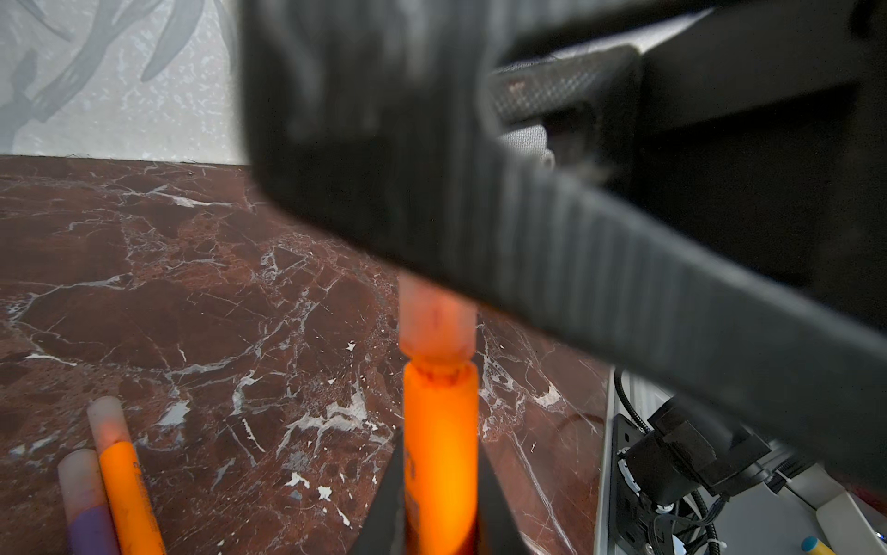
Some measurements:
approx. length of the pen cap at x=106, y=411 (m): 0.032
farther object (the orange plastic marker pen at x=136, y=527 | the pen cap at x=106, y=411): pen cap
